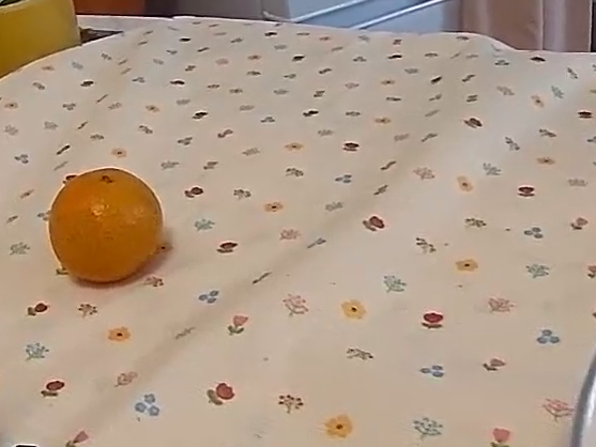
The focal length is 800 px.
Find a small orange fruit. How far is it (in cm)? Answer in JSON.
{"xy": [105, 216], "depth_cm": 27.2}
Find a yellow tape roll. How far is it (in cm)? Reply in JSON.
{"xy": [21, 24], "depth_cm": 46.3}
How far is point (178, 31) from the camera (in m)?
0.51
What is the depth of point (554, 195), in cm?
29.9
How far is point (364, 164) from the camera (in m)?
0.34
